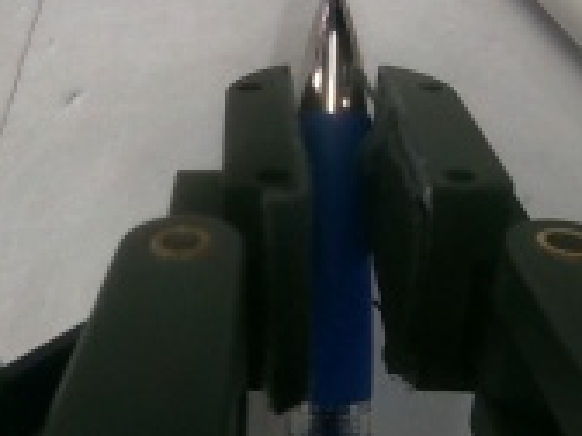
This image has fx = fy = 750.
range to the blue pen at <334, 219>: 9.2 cm
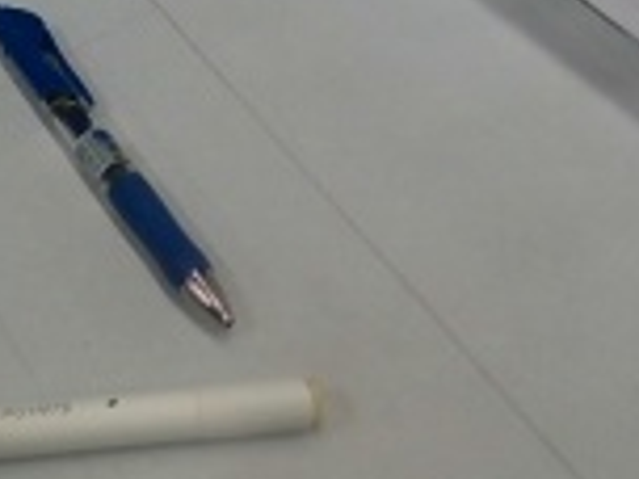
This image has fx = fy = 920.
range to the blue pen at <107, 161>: 25.3 cm
